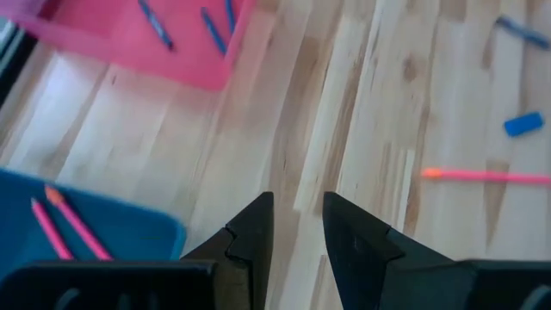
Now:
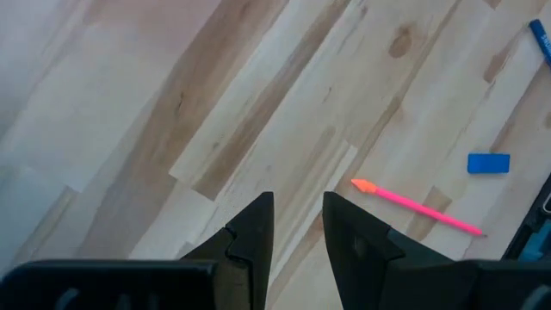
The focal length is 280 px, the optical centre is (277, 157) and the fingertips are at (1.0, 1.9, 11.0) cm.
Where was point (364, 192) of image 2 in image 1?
[433, 178]
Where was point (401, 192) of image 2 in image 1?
[464, 168]
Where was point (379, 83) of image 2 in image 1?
[407, 102]
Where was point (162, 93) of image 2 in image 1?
[272, 156]
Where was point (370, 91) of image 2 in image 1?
[404, 109]
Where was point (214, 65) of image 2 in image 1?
[297, 129]
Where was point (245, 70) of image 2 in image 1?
[317, 125]
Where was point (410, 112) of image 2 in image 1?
[439, 112]
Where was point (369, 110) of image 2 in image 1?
[409, 122]
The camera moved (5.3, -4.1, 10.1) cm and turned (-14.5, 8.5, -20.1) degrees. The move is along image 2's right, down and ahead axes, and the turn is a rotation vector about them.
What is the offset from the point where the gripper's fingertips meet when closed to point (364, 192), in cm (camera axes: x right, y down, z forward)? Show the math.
In image 1: (433, 178)
Lens distortion: small
Corrected for the turn = (433, 178) rotated by (14.5, -8.5, 20.1) degrees = (379, 151)
Disparity in y = 151 − 192 = -41 px
Pixels from centre = 151 − 157 = -6 px
Depth = (focal length × move down − pixels from centre × move ahead) ÷ disparity = (280 × (-4.1) − (-6) × 10.1) ÷ (-41) = (-1148 − (-60.6)) ÷ (-41) = -1087.4 ÷ (-41) = 26.5 cm
Right of the camera = (x − centre x) × depth ÷ focal length = (364 − 277) × 26.5 ÷ 280 = 8.2 cm
Down from the camera = (y − centre y) × depth ÷ focal length = (192 − 157) × 26.5 ÷ 280 = 3.3 cm
From the fingertips = (right, down, depth) − fingertips = (8.2, 3.3, 26.5) − (1.0, 1.9, 11.0) = (7.2, 1.4, 15.5) cm
Would closing now pinch that exact spot? no
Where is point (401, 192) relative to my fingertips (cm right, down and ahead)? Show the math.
In image 1: (464, 168)
Lens distortion: small
Corrected for the turn = (464, 168) rotated by (14.5, -8.5, 20.1) degrees = (407, 152)
Disparity in y = 152 − 192 = -40 px
Pixels from centre = 152 − 157 = -5 px
Depth = (focal length × move down − pixels from centre × move ahead) ÷ disparity = (280 × (-4.1) − (-5) × 10.1) ÷ (-40) = (-1148 − (-50.5)) ÷ (-40) = -1097.5 ÷ (-40) = 27.4 cm
Right of the camera = (x − centre x) × depth ÷ focal length = (401 − 277) × 27.4 ÷ 280 = 12.1 cm
Down from the camera = (y − centre y) × depth ÷ focal length = (192 − 157) × 27.4 ÷ 280 = 3.4 cm
From the fingertips = (right, down, depth) − fingertips = (12.1, 3.4, 27.4) − (1.0, 1.9, 11.0) = (11.1, 1.5, 16.4) cm
Would closing now pinch that exact spot? no
